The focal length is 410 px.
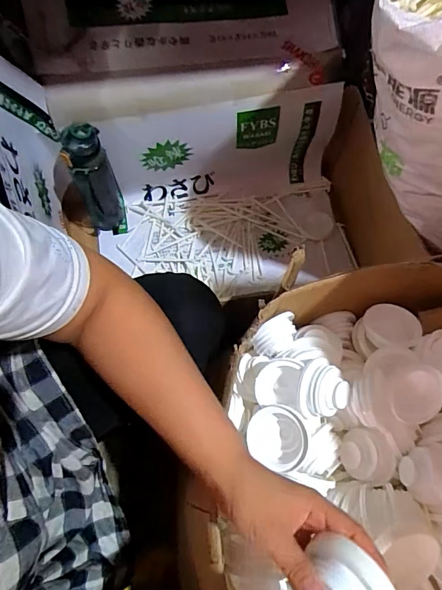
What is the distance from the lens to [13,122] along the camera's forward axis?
26.52 inches

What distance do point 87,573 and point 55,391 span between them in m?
0.235

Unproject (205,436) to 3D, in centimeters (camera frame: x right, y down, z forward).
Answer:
(-1.3, 12.1, 34.8)

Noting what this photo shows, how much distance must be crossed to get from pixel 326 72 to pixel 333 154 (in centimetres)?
20.2

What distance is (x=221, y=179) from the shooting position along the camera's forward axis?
3.074 ft

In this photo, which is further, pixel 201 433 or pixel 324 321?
pixel 324 321

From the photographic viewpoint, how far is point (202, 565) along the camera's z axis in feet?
1.391

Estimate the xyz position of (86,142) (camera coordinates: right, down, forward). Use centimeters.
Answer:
(-23.8, -27.0, 71.9)

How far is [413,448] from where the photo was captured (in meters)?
0.480

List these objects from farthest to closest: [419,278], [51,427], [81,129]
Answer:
[81,129]
[419,278]
[51,427]

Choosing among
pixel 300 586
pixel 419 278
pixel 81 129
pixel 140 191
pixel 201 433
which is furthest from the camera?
pixel 140 191

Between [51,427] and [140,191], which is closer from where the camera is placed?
[51,427]

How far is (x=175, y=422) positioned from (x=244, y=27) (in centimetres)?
70.6

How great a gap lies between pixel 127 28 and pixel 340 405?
70.6 centimetres

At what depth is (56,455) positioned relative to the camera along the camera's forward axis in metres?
0.452

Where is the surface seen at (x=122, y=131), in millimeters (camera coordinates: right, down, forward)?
(-187, -308, 766)

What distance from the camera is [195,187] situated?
95.6 centimetres

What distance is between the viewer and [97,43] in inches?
27.60

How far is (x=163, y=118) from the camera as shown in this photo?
0.751m

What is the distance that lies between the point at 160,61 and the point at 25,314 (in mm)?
599

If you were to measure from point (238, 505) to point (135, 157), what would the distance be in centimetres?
70.4

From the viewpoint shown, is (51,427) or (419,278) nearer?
(51,427)

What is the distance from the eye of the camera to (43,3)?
661 millimetres
